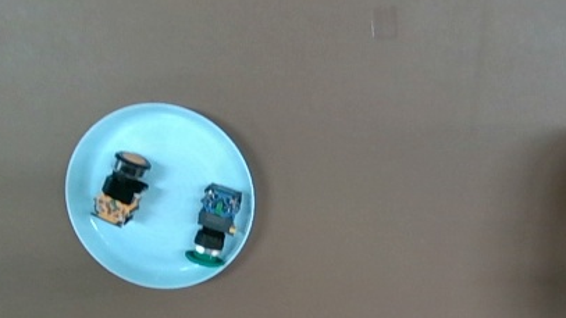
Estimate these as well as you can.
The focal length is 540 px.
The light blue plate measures 185 mm across.
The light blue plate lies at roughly 535 mm from the camera.
